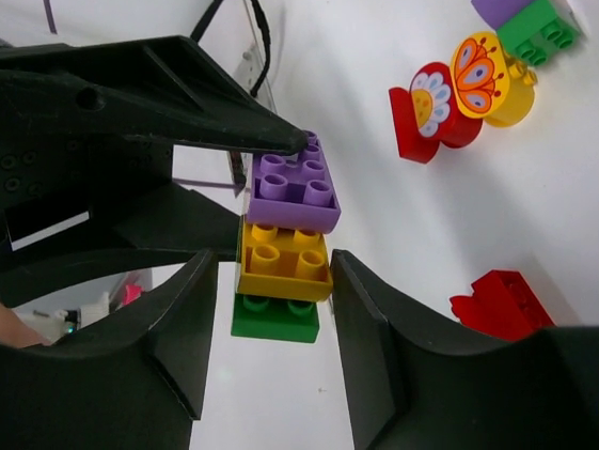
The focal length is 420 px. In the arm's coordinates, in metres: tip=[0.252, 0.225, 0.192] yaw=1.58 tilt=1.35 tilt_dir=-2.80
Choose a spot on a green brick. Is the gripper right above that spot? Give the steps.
Green brick: at (259, 316)
Going straight down, the gripper lands at: (273, 259)
Gap right in the picture ≈ -0.007 m
Gap up in the picture ≈ -0.020 m
Picture right, in the arm's axes = (cos(yaw), sin(yaw)) = (cos(1.58), sin(1.58)) = (-0.009, 1.000)
Picture up, in the arm's axes = (-sin(yaw), cos(yaw)) = (-1.000, -0.009)
Move = gap right × picture right + gap up × picture up = -0.007 × (-0.009, 1.000) + (-0.020) × (-1.000, -0.009) = (0.020, -0.007) m
Goal = tip + move = (0.252, 0.225) + (0.020, -0.007) = (0.272, 0.218) m
Distance to move = √(0.020² + (-0.007)²) = 0.021 m
Lined up (within 0.02 m)? 0.021 ≥ 0.02, so no
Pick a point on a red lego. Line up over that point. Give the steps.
Red lego: at (504, 310)
Going straight down, the gripper lands at: (273, 259)
Gap right in the picture ≈ -0.014 m (as if seen from straight overhead; perspective puts the point's pixel right of the landing spot)
Gap up in the picture ≈ -0.014 m
Picture right, in the arm's axes = (cos(yaw), sin(yaw)) = (cos(1.58), sin(1.58)) = (-0.009, 1.000)
Picture up, in the arm's axes = (-sin(yaw), cos(yaw)) = (-1.000, -0.009)
Move = gap right × picture right + gap up × picture up = -0.014 × (-0.009, 1.000) + (-0.014) × (-1.000, -0.009) = (0.014, -0.014) m
Goal = tip + move = (0.252, 0.225) + (0.014, -0.014) = (0.266, 0.211) m
Distance to move = √(0.014² + (-0.014)²) = 0.01980 m
Lined up before the move (within 0.02 m)? 0.01980 < 0.02, so yes
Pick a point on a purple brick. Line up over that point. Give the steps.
Purple brick: at (293, 192)
Going straight down, the gripper lands at: (273, 259)
Gap right in the picture ≈ 0.009 m
Gap up in the picture ≈ 0.022 m
Picture right, in the arm's axes = (cos(yaw), sin(yaw)) = (cos(1.58), sin(1.58)) = (-0.009, 1.000)
Picture up, in the arm's axes = (-sin(yaw), cos(yaw)) = (-1.000, -0.009)
Move = gap right × picture right + gap up × picture up = 0.009 × (-0.009, 1.000) + 0.022 × (-1.000, -0.009) = (-0.022, 0.009) m
Goal = tip + move = (0.252, 0.225) + (-0.022, 0.009) = (0.230, 0.234) m
Distance to move = √((-0.022)² + 0.009²) = 0.024 m
Lined up before the move (within 0.02 m)? 0.024 ≥ 0.02, so no
